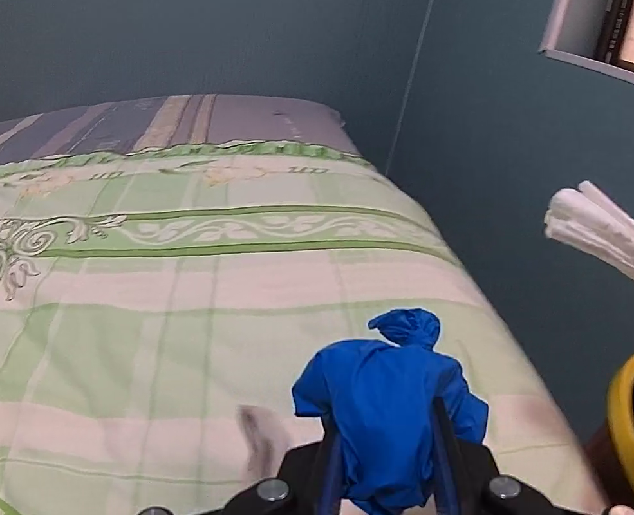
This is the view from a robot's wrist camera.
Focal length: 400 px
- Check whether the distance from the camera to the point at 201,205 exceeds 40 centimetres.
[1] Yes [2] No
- [1]
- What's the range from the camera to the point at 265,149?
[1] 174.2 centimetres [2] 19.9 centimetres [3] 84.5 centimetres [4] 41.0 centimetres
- [3]
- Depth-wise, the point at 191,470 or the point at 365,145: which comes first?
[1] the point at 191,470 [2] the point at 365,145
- [1]
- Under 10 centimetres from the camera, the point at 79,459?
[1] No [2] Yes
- [1]
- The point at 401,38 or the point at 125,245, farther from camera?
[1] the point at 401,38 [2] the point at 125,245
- [1]
